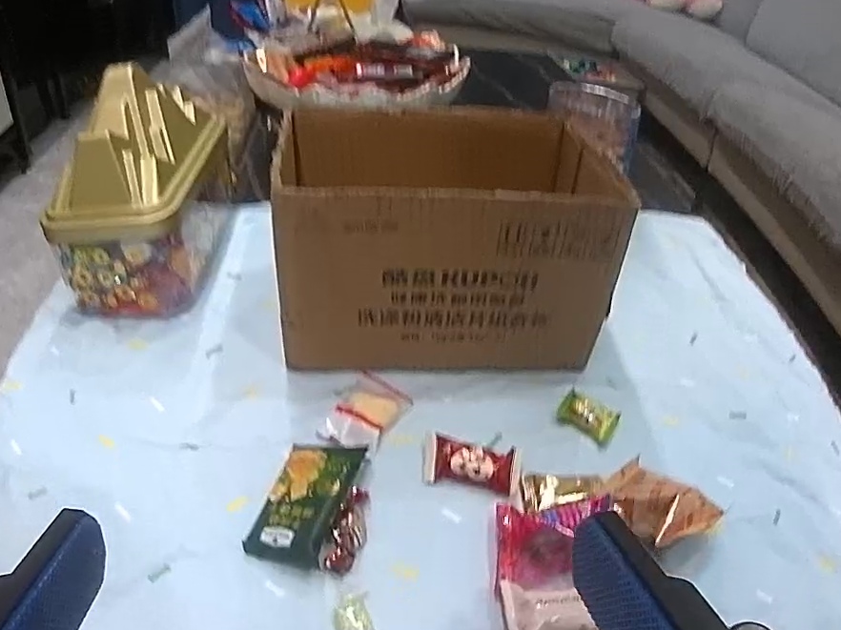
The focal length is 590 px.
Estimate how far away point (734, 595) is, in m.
0.283
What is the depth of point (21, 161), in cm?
164.0
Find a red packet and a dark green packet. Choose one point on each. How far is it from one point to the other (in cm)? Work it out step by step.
Red packet: at (469, 463), depth ≈ 35.5 cm
Dark green packet: at (302, 499), depth ≈ 33.6 cm
Difference in the image plane ≈ 10.4 cm
Depth difference = 35.5 - 33.6 = 1.9 cm
Distance = sqrt(difference in the image plane^2 + depth difference^2) = sqrt(10.4^2 + 1.9^2) = 10.6 cm
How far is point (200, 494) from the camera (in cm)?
35.9
